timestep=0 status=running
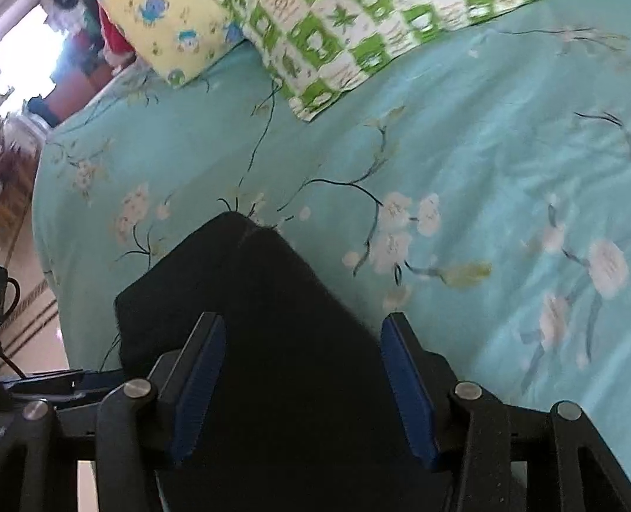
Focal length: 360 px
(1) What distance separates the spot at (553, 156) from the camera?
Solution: 18.4cm.
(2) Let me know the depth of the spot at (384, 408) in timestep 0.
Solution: 14.0cm.
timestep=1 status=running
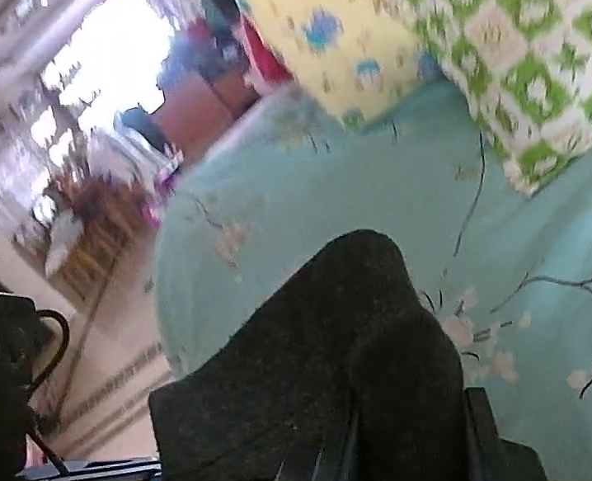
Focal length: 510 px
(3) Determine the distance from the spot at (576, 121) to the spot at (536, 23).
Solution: 8.0cm.
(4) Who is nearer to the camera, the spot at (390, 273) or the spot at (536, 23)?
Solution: The spot at (390, 273).
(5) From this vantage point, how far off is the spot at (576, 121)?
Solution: 32.0cm.
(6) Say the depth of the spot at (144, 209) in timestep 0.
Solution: 33.7cm.
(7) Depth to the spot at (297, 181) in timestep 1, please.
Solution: 51.2cm.
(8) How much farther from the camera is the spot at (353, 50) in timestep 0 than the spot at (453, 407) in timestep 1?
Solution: 18.5cm.
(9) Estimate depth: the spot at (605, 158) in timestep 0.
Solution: 16.4cm.
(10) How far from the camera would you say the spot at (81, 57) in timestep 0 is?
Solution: 184.1cm.
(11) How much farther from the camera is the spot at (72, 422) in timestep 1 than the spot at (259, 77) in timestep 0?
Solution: 248.5cm.
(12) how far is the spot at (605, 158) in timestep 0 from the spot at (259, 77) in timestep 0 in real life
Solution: 36.3cm.
